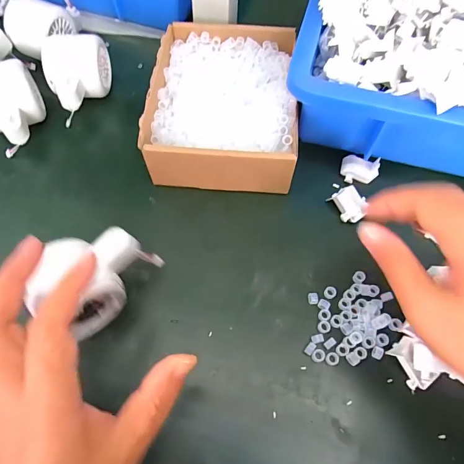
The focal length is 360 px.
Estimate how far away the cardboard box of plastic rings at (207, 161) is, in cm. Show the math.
Opposite edges: (217, 24), (217, 190)
Real size ≈ 16.2 cm
Apparent size = 190 - 24 = 166 px
Depth = focal length * real size / apparent size = 360 * 16.2 / 166 = 35.1 cm
